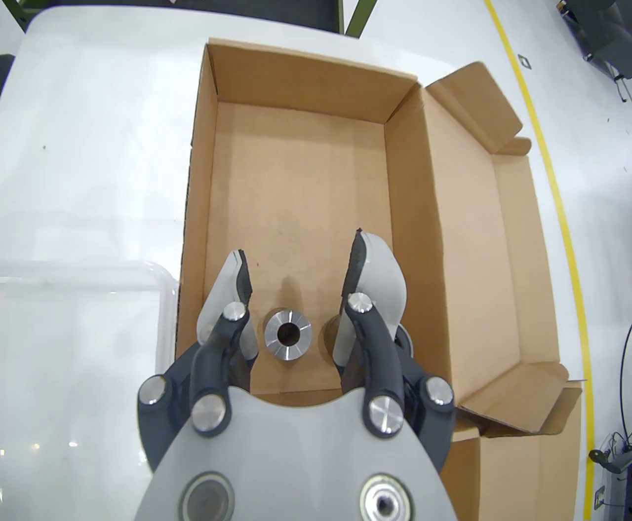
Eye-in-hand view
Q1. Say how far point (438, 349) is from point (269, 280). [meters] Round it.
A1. 0.17 m

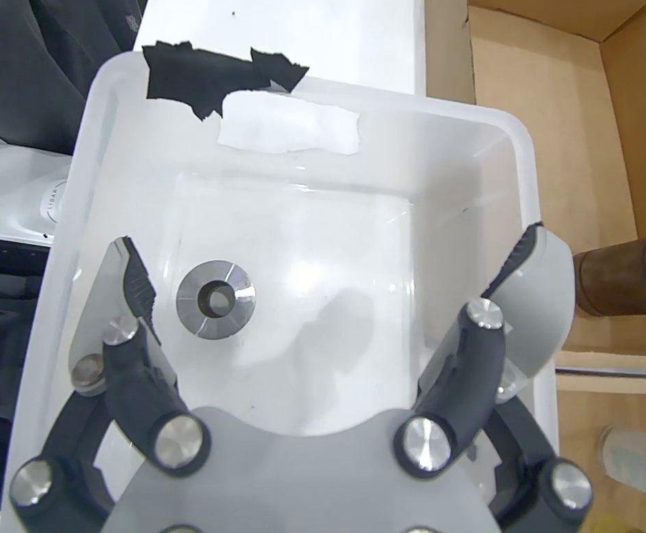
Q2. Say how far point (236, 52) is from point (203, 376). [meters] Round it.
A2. 0.24 m

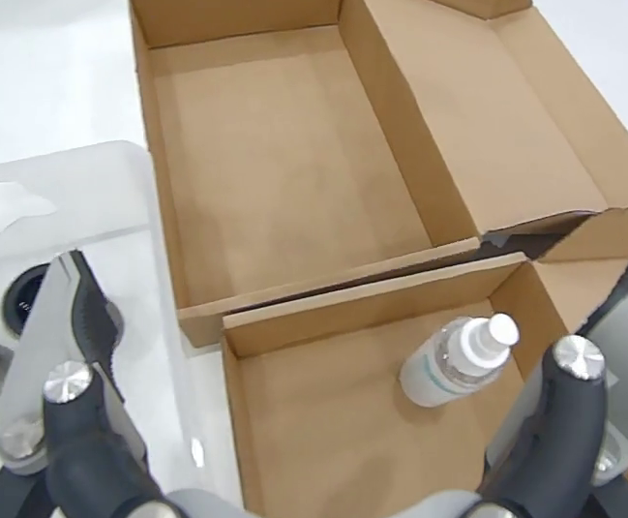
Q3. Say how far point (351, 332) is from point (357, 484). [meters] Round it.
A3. 0.10 m

